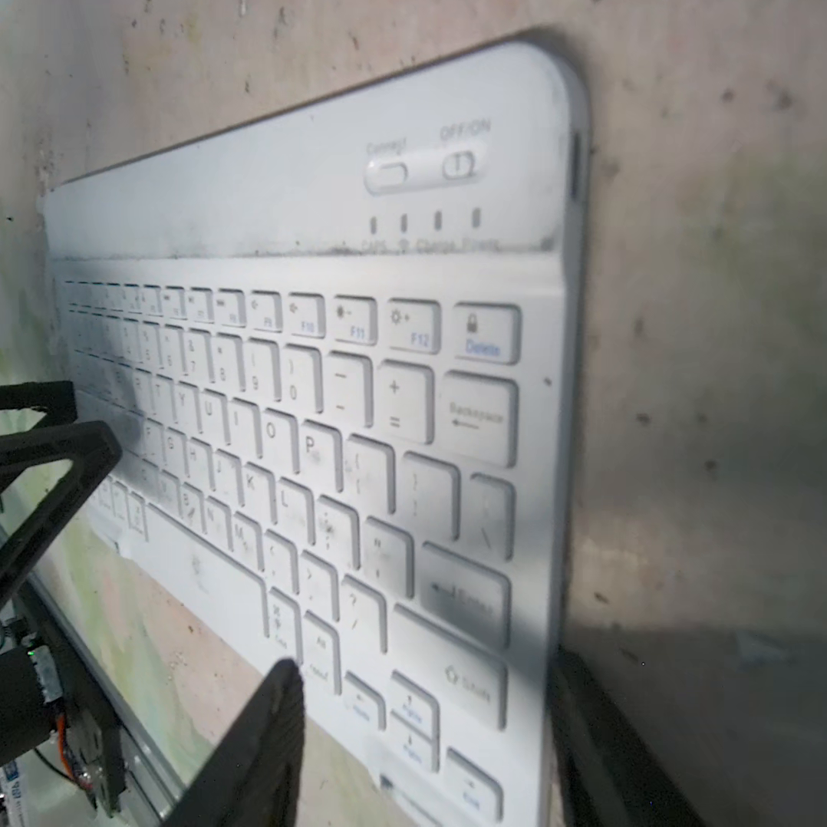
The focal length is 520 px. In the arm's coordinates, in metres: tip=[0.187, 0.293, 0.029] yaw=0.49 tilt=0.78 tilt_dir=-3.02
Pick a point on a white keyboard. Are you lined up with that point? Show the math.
White keyboard: at (331, 403)
Spot straight below the gripper: (450, 649)
Error right in the picture: about -0.034 m
Error up in the picture: about 0.041 m
Picture right, in the arm's axes = (cos(yaw), sin(yaw)) = (cos(0.49), sin(0.49)) = (0.882, 0.471)
Picture up, in the arm's axes = (-sin(yaw), cos(yaw)) = (-0.471, 0.882)
Move = error right * picture right + error up * picture up = -0.034 * (0.882, 0.471) + 0.041 * (-0.471, 0.882) = (-0.049, 0.020) m
New position = tip + move = (0.187, 0.293) + (-0.049, 0.020) = (0.138, 0.313) m
Distance to move = sqrt((-0.049)^2 + 0.020^2) = 0.053 m
Lined up (within 0.02 m)? 0.053 >= 0.02, so no
